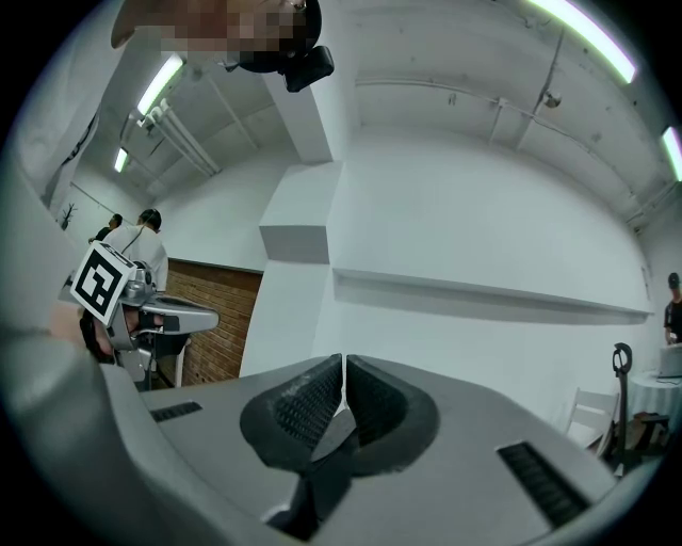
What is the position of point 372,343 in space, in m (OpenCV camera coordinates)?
(0.189, 0.418, 0.919)

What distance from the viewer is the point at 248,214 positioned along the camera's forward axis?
4.413 feet

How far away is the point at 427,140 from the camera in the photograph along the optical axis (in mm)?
1074

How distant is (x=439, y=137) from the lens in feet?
3.501

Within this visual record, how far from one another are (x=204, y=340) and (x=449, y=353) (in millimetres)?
2092

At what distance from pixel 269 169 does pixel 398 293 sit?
71.27 inches

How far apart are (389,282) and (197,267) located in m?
2.037

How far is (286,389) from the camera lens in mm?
61

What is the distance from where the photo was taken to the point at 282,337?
86.6cm

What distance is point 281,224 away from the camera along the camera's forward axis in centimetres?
86.7

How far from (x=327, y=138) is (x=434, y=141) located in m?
0.971

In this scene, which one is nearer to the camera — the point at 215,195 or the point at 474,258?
the point at 474,258

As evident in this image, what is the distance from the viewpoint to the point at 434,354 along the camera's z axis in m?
0.835

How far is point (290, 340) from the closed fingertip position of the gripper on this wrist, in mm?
861

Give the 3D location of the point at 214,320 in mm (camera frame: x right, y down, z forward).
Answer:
(-161, 58, 169)

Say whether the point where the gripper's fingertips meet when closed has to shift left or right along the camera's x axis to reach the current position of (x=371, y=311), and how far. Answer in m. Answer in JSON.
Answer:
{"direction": "right", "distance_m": 0.192}

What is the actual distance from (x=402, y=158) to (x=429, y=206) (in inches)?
19.85

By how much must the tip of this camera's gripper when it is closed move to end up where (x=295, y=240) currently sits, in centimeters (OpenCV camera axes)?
(-25.8, -25.3, 79.8)

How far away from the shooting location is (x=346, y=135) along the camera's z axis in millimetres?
1117

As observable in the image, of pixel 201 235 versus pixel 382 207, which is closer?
pixel 382 207

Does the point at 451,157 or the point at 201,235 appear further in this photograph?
the point at 201,235

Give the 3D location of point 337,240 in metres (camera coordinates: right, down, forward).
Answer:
(-0.024, -0.210, 0.964)

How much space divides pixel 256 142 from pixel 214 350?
8.252ft

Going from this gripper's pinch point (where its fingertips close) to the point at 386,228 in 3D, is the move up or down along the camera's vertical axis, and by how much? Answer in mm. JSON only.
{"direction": "up", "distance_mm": 333}

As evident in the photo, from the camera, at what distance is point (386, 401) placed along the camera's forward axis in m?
0.066
